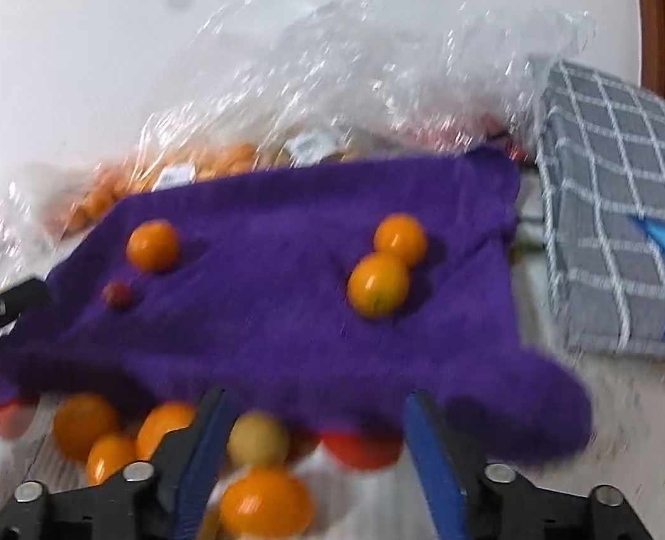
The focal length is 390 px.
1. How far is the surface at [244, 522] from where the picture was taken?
Approx. 12.3 centimeters.
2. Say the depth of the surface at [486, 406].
Approx. 13.4 centimeters.
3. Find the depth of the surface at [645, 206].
Approx. 21.8 centimeters.
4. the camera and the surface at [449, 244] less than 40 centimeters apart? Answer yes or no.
Yes.
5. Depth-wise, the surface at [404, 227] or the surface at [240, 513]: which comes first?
The surface at [240, 513].
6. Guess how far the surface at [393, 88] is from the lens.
Approx. 34.8 centimeters.
